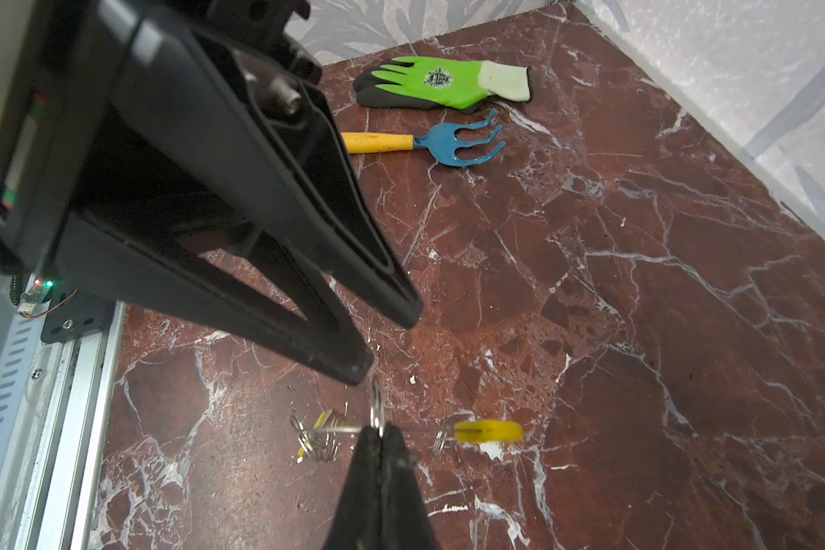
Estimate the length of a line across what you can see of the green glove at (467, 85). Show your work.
Physical size ≈ 24.4 cm
Edges: (355, 79), (530, 89)
Size in pixels = √((530 - 355)² + (89 - 79)²) = 175 px
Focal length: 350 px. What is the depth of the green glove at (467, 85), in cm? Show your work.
Distance = focal length × physical size / size in pixels = 350 × 24.4 / 175 = 48.8 cm
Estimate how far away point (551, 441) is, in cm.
28.3
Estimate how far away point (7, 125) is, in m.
0.081
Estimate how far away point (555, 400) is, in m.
0.296
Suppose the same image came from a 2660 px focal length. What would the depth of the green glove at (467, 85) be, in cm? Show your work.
Distance = focal length × physical size / size in pixels = 2660 × 24.4 / 175 = 370.9 cm
